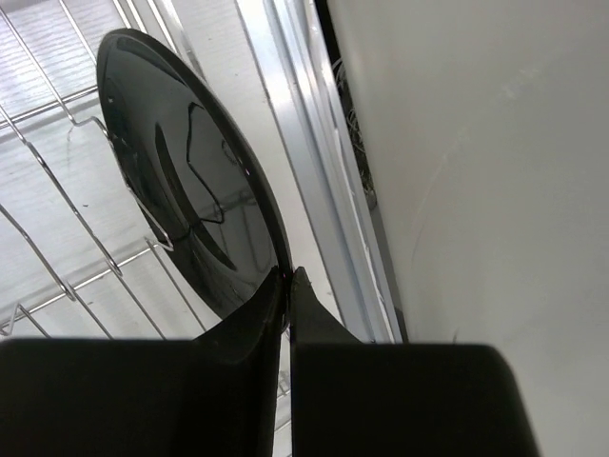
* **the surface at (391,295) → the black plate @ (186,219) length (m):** 0.325
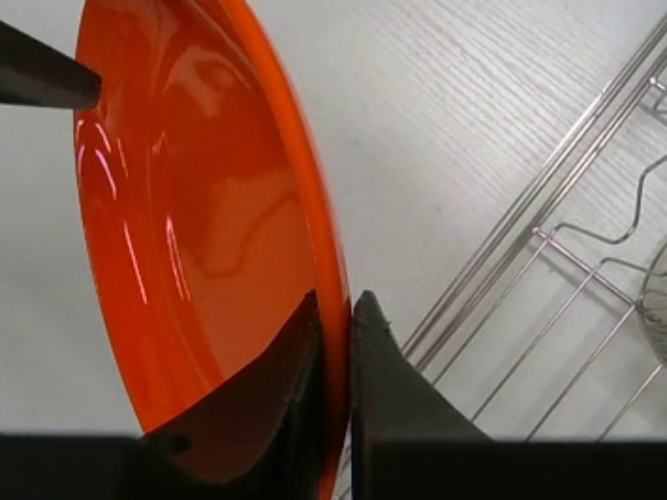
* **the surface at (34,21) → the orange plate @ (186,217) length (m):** 0.366
